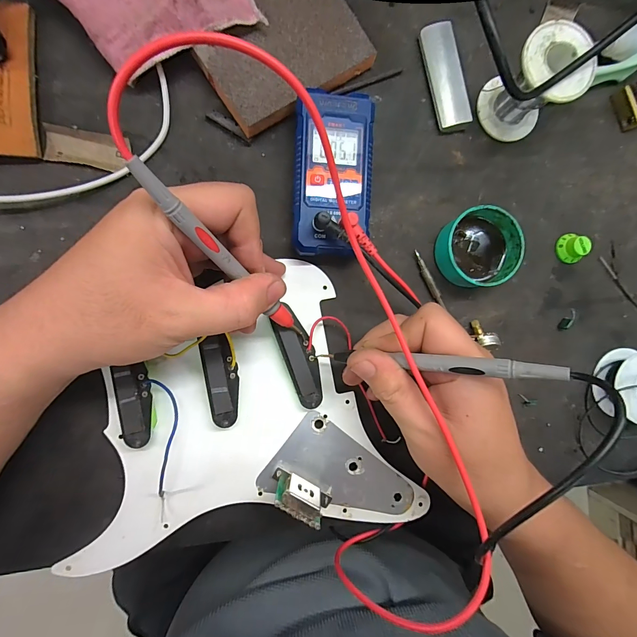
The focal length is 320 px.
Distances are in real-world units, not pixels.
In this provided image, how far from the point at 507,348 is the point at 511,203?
0.124 m

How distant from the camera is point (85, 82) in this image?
234 millimetres

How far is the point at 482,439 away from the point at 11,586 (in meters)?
1.462

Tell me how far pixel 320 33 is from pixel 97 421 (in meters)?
0.330

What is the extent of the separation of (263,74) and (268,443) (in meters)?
0.274

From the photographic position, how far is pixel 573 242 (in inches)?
10.62

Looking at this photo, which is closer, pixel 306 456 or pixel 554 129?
pixel 306 456

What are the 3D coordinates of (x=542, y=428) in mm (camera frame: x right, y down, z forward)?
(195, 96, 279)

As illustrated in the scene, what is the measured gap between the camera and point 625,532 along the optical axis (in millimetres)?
1013

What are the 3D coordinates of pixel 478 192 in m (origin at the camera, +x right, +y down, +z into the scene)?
(0.135, -0.107, 0.271)

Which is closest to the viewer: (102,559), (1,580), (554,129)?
(102,559)

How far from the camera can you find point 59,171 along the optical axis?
232 millimetres

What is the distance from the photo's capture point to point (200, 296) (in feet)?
0.536

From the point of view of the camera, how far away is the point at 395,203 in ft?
0.862

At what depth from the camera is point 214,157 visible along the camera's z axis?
247 mm

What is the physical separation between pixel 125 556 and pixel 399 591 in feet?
0.778

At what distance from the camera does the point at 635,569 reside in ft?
0.834

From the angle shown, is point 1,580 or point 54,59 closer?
point 54,59

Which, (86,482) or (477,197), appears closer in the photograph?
(86,482)

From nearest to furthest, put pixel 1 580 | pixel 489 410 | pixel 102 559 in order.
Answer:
pixel 489 410 → pixel 102 559 → pixel 1 580

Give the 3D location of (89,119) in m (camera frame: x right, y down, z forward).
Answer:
(-0.169, -0.147, 0.237)

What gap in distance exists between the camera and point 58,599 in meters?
1.033

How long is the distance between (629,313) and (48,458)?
492 mm
